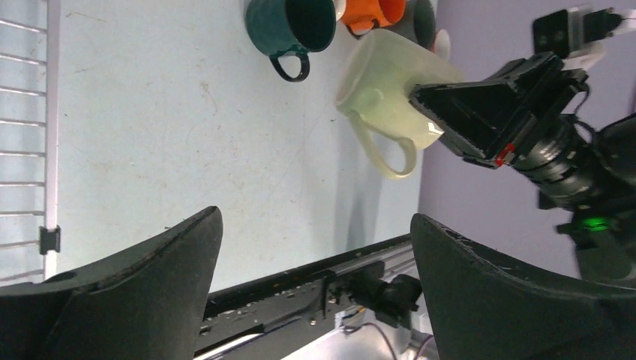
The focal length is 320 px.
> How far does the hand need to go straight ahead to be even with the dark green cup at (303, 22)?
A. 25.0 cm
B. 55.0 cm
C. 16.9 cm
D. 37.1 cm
D
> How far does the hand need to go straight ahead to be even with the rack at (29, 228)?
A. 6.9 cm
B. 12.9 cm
A
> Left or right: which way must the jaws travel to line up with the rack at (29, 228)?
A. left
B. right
A
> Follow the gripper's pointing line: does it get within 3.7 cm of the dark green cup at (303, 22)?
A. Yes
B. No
B
